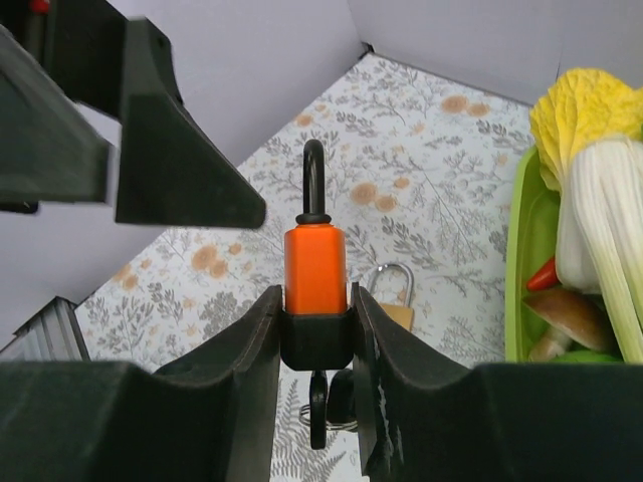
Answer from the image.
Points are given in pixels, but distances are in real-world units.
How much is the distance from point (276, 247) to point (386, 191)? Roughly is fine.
18 centimetres.
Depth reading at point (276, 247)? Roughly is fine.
57 centimetres.
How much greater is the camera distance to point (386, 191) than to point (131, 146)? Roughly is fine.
37 centimetres.
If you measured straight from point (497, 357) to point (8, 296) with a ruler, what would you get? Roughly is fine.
73 centimetres.
